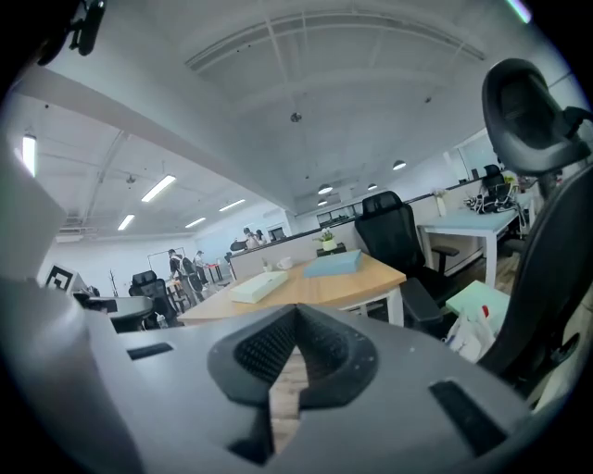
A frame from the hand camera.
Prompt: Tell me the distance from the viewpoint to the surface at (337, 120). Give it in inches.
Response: 111.5

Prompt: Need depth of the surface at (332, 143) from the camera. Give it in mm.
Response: 3760

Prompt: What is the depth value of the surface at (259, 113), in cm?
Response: 213.2

